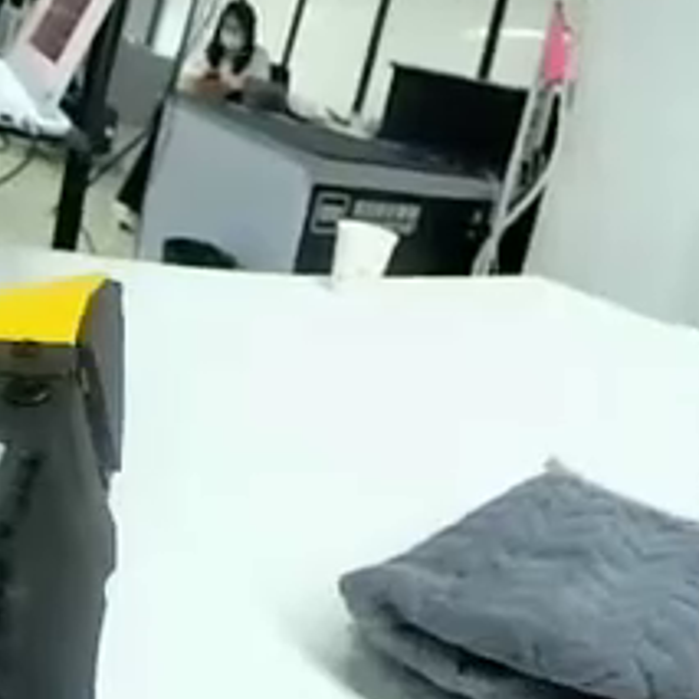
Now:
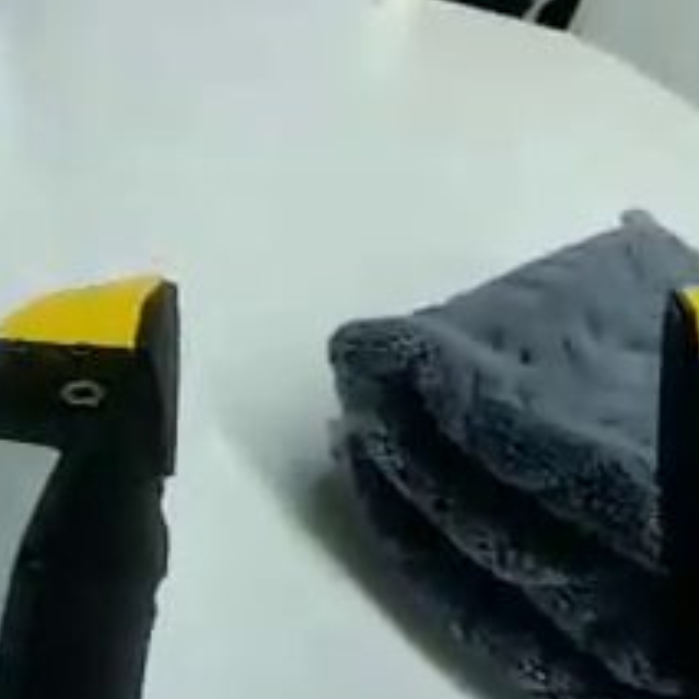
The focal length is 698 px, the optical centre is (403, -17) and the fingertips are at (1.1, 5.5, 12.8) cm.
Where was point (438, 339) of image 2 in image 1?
[401, 574]
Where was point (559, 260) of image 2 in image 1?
[485, 512]
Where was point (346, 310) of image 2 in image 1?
[346, 560]
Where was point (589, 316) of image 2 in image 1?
[506, 544]
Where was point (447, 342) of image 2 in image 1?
[406, 575]
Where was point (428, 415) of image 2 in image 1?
[398, 613]
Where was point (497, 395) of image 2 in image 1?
[436, 598]
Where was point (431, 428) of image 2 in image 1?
[401, 619]
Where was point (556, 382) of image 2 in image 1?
[479, 585]
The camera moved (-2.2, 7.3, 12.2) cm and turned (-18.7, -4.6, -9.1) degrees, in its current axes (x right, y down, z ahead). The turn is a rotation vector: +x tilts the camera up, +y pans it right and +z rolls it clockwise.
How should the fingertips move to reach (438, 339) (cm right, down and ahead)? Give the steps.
In image 1: (401, 574)
Lens distortion: too large to triangulate
Estimated depth ≈ 15.1 cm
Right of the camera ≈ 0.8 cm
Down from the camera ≈ 8.5 cm
Offset = (right, down, depth) - fingertips = (0.8, 8.5, 15.1) - (1.1, 5.5, 12.8) = (-0.3, 3.0, 2.3) cm
Would the fingertips close on that exact spot? no
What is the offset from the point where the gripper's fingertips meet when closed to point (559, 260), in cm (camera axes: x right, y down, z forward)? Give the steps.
In image 1: (485, 512)
Lens distortion: too large to triangulate
Estimated depth ≈ 22.1 cm
Right of the camera ≈ 5.3 cm
Down from the camera ≈ 9.5 cm
Offset = (right, down, depth) - fingertips = (5.3, 9.5, 22.1) - (1.1, 5.5, 12.8) = (4.2, 4.0, 9.3) cm
Would the fingertips close on that exact spot? no
